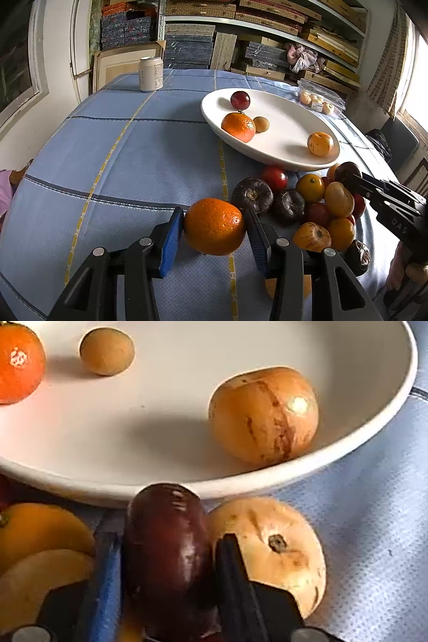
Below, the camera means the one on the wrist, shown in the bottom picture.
The small brown fruit at pixel x=106, y=351 is approximately 31 mm in width.
Looking through the camera, the tangerine at pixel x=2, y=360 is about 232 mm away.
The direct distance between the tangerine at pixel x=2, y=360 and the small brown fruit at pixel x=106, y=351 works out to 56 mm.
The camera sees the dark purple oval fruit at pixel x=167, y=561 at a depth of 108 mm.
